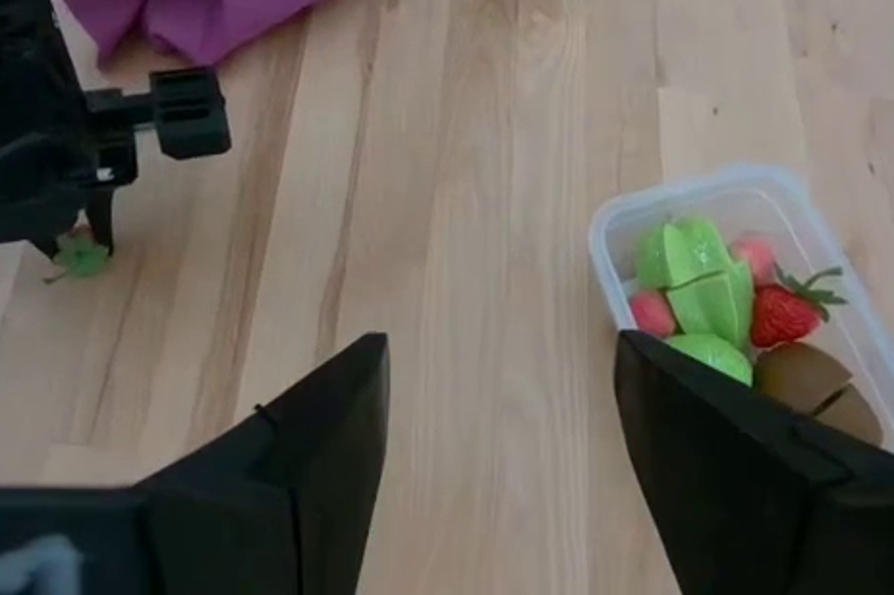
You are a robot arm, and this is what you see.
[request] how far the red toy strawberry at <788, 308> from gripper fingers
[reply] 10.6 in
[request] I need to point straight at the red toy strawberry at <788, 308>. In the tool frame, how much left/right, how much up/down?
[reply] right: 6.6 in, then down: 3.3 in
